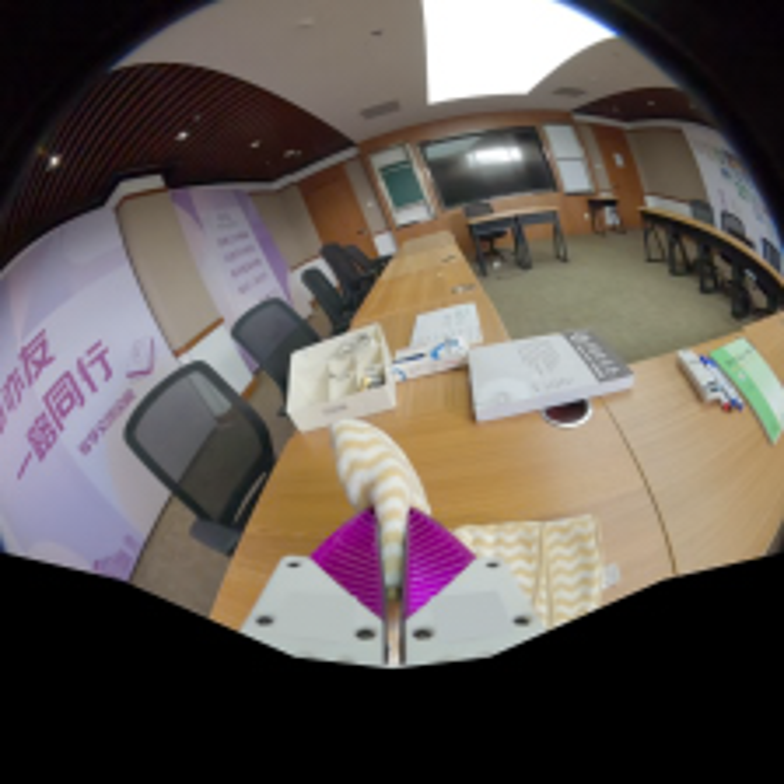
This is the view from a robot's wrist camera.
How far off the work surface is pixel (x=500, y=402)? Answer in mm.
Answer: About 26mm.
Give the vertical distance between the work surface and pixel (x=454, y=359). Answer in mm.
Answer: About 18mm.
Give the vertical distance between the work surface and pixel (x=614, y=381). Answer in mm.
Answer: About 25mm.
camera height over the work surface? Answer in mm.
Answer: About 329mm.
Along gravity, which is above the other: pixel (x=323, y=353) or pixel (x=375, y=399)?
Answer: Pixel (x=323, y=353).
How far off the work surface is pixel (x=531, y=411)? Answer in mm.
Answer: About 0mm.
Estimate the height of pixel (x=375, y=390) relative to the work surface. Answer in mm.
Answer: About 46mm.
